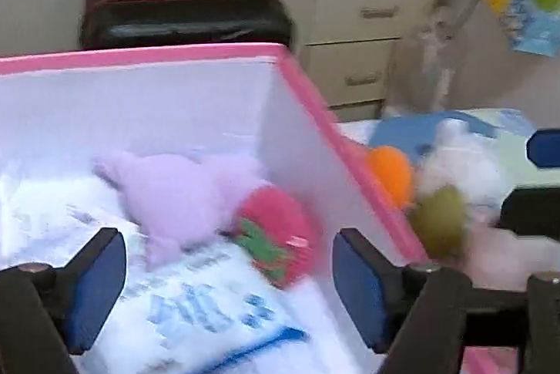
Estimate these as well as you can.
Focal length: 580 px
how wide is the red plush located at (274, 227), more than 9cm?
no

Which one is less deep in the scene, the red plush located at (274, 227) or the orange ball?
red plush

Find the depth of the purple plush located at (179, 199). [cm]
37.0

